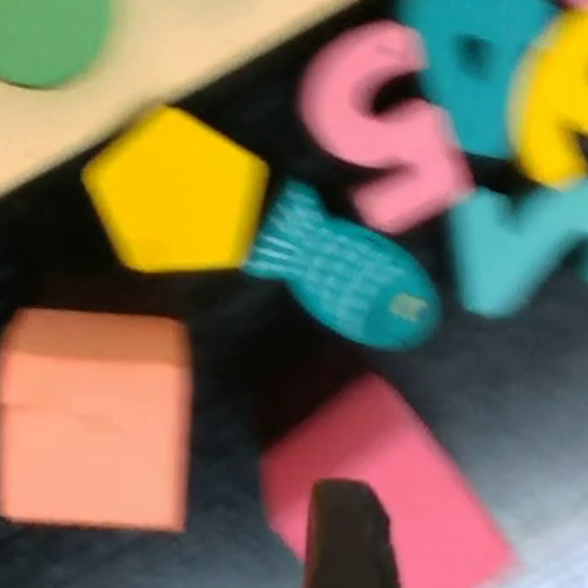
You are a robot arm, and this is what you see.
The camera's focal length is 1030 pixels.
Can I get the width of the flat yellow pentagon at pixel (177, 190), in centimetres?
3.9 centimetres
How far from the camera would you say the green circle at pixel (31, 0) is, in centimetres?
21.9 centimetres
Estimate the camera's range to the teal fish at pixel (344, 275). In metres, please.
0.231 metres
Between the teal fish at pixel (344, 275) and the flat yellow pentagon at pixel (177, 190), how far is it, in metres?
0.043 metres
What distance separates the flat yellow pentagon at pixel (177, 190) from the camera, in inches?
8.7 inches
